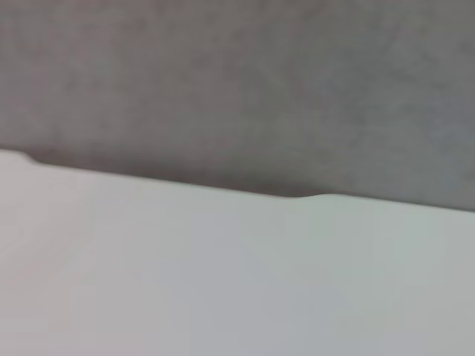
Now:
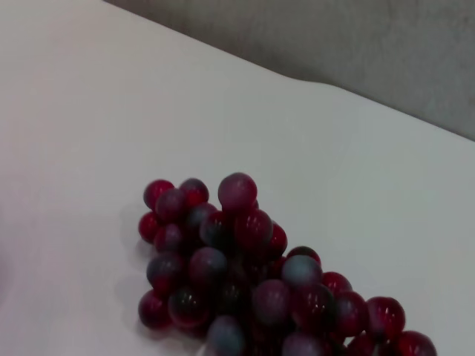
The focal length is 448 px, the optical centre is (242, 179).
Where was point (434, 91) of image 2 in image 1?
[427, 180]
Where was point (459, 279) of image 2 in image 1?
out of view
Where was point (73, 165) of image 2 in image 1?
out of view
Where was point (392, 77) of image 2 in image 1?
[383, 177]
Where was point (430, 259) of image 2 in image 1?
out of view
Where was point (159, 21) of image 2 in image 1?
[157, 179]
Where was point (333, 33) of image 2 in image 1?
[317, 152]
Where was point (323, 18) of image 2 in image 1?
[303, 142]
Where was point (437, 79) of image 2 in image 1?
[426, 169]
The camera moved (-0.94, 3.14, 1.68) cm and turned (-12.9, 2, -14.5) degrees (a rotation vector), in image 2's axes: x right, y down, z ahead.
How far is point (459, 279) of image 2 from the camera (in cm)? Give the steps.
In image 1: out of view, so can't triangulate
Estimated depth: about 29.9 cm
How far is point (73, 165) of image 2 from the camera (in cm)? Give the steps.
In image 1: out of view, so can't triangulate
Estimated depth: about 29.0 cm
